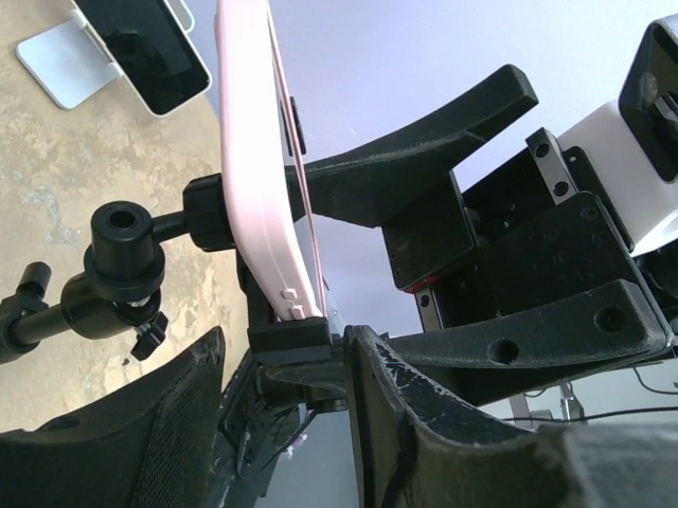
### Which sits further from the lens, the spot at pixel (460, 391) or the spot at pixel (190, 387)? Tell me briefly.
The spot at pixel (460, 391) lies farther out.

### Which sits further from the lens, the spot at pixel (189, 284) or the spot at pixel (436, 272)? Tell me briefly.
The spot at pixel (189, 284) lies farther out.

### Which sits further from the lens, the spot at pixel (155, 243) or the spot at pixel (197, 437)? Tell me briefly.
The spot at pixel (155, 243) lies farther out.

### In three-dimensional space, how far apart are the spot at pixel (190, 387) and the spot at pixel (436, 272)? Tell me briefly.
Roughly 141 millimetres.

